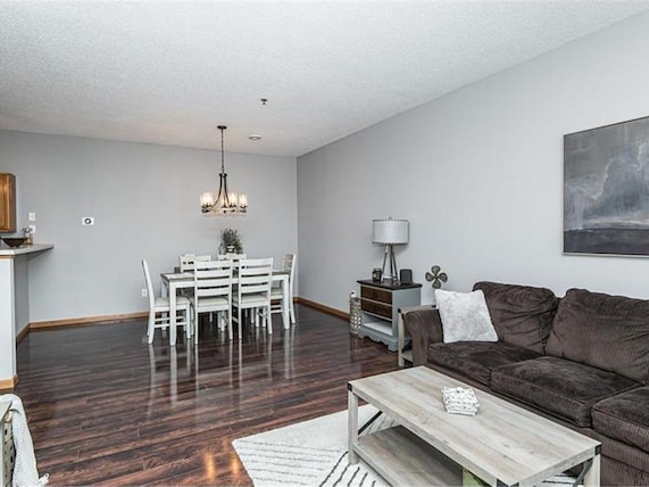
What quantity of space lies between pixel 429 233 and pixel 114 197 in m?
4.70

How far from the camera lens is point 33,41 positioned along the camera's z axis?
2898 mm

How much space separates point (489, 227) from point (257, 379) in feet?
8.39

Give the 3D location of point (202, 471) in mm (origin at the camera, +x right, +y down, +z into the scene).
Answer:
(-675, 1263, 2212)

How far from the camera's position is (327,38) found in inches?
115

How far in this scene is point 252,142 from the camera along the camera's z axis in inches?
248

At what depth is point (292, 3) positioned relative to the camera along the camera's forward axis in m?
2.47

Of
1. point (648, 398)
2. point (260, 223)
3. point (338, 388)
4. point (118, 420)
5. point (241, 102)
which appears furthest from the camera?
point (260, 223)

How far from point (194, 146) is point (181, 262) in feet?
6.34

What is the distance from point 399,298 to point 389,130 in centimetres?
215

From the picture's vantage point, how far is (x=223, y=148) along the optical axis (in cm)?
666

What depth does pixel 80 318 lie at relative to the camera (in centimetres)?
586

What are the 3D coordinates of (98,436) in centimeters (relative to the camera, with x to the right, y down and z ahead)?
(-147, 125, 259)

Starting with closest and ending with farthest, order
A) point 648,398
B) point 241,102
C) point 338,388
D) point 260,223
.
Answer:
point 648,398, point 338,388, point 241,102, point 260,223

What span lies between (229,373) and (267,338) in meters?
1.24

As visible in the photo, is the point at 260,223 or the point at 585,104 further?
the point at 260,223

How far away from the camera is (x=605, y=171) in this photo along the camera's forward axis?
112 inches

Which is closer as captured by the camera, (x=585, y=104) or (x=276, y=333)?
(x=585, y=104)

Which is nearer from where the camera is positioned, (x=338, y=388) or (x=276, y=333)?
(x=338, y=388)

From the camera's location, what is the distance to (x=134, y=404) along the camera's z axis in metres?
3.07

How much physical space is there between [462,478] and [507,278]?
2.06 metres

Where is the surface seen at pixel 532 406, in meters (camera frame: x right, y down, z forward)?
(1.21, 0.95, 2.34)

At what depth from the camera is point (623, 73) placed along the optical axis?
2.76 m
